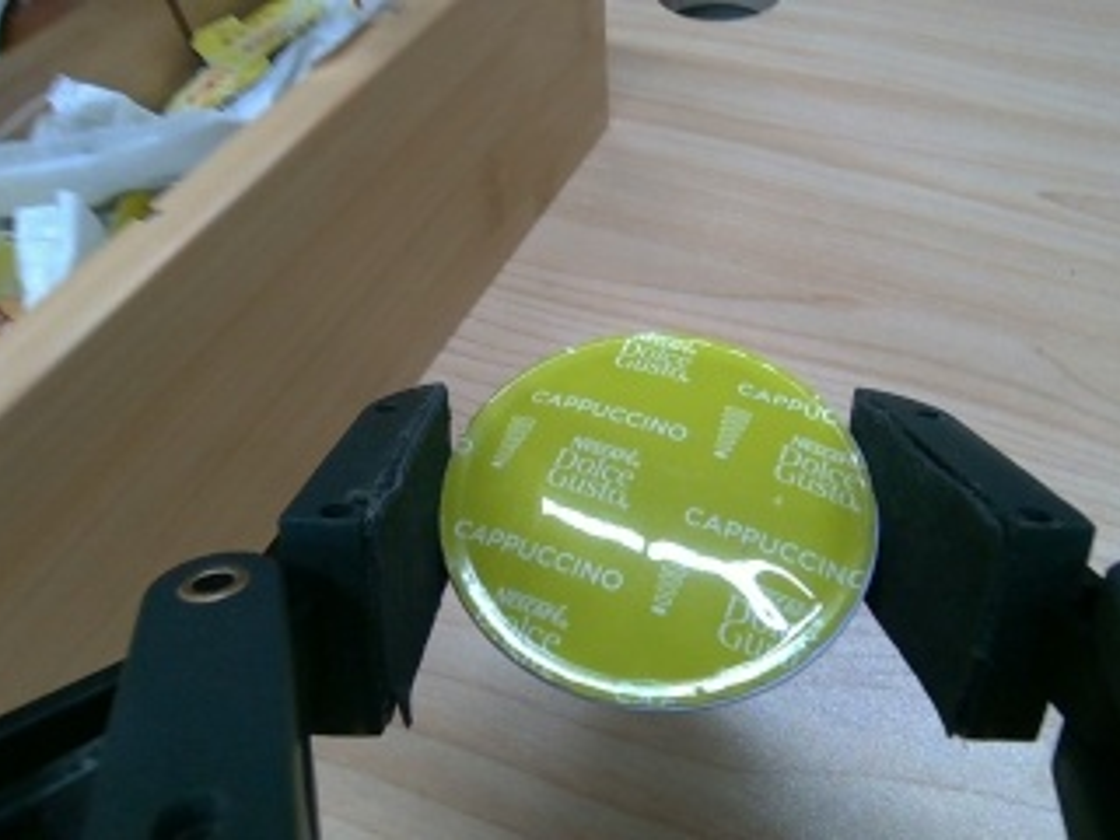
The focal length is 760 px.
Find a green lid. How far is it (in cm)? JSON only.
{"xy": [656, 512], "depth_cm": 8.2}
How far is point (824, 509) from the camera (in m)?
0.083
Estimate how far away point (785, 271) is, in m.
0.208
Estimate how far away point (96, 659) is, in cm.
12.7
